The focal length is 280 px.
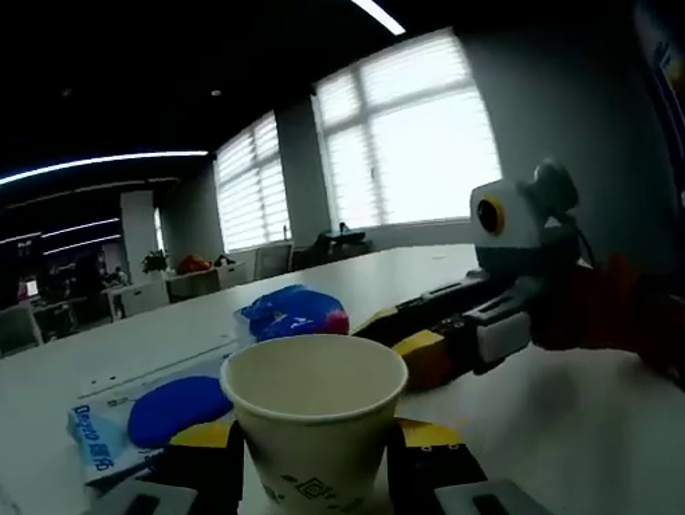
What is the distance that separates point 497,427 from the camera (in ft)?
0.493

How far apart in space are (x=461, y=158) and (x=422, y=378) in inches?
91.15

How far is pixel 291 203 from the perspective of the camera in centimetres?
318.9

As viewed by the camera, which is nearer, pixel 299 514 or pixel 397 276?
pixel 299 514

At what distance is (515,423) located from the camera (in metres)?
0.148

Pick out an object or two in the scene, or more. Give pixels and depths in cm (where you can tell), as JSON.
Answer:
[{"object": "white table", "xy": [569, 433]}, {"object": "white paper cup", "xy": [317, 420], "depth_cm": 7.3}]

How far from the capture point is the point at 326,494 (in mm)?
81

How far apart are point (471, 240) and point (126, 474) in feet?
7.601

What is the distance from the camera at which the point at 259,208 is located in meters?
3.672

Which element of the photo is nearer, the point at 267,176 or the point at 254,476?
the point at 254,476

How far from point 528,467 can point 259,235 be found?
3.851 metres

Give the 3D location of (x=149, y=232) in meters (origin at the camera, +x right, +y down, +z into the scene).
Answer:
(-3.550, -0.558, 4.399)

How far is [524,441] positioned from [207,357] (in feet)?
1.240

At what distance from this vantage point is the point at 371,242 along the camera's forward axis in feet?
8.762

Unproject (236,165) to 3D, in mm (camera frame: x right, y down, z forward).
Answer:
(-1538, -1396, 3873)

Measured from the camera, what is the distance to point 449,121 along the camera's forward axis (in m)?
2.055

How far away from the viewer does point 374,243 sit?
2.655 meters

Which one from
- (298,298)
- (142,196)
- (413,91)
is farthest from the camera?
(142,196)
